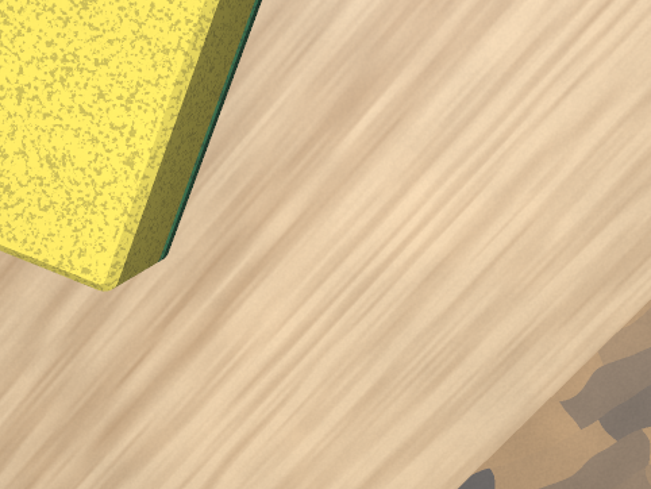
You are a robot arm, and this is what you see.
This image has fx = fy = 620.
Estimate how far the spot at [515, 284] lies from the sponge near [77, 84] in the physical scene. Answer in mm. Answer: Approx. 115 mm.
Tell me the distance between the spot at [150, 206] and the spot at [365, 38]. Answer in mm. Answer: Approx. 68 mm.
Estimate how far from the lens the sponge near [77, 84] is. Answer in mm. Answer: Approx. 124 mm.
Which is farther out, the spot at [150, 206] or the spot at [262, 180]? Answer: The spot at [262, 180].
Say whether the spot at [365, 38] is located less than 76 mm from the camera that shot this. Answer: No.
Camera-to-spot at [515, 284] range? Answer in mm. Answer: Approx. 164 mm.
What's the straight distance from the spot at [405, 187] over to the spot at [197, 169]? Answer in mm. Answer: Approx. 54 mm.
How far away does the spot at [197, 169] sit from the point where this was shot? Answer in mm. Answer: Approx. 161 mm.
